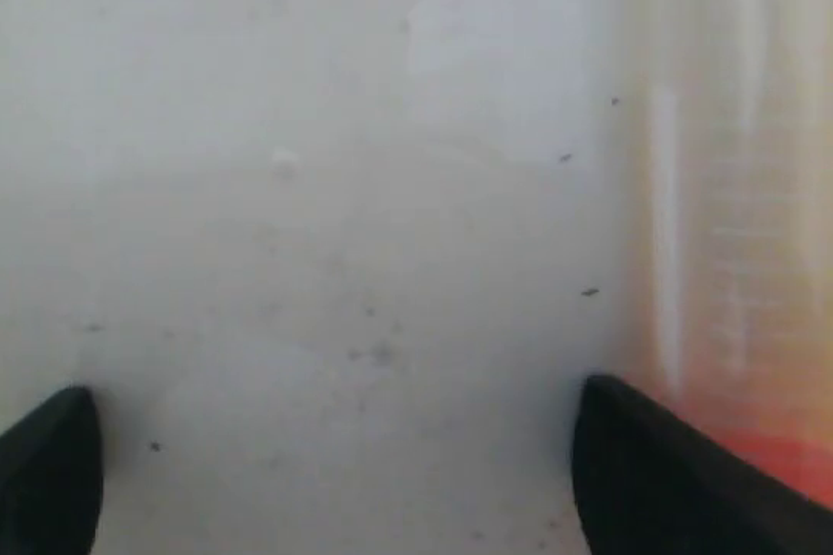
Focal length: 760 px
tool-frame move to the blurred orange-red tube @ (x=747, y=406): Right: 0.062 meters, up: 0.007 meters, back: 0.003 meters
